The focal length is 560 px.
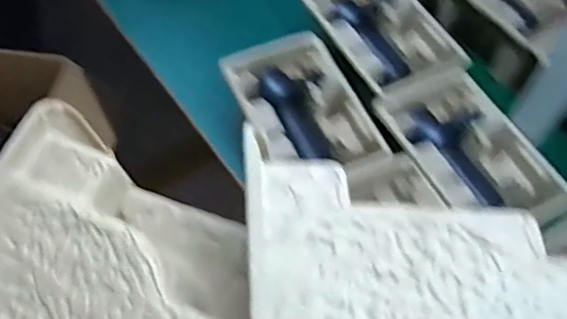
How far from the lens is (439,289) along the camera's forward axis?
0.516ft

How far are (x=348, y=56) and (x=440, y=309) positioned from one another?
0.646 meters

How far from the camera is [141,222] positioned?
22.2 cm

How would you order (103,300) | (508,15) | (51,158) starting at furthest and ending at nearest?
(508,15), (51,158), (103,300)

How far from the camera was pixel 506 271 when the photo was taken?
0.162 metres

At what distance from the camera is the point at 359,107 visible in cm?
72.5

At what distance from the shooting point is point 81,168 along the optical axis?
197 millimetres

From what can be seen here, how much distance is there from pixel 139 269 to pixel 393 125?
570mm

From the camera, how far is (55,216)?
0.183 metres

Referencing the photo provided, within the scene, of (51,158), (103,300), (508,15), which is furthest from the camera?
(508,15)

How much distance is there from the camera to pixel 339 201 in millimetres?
178

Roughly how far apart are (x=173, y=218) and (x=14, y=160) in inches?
2.41

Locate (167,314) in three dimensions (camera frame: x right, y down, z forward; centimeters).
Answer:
(-3.4, 4.5, 15.9)

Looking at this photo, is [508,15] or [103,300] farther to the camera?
[508,15]

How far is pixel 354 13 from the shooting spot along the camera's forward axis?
837 millimetres

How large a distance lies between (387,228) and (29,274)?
0.376 ft

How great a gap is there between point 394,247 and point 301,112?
60.9 centimetres

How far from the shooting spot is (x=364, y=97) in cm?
73.6

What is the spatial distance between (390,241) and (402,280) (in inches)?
0.48

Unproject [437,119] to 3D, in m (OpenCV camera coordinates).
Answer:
(0.206, -0.052, 0.770)

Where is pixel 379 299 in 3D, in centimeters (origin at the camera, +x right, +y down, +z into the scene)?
(2.7, 3.9, 15.5)
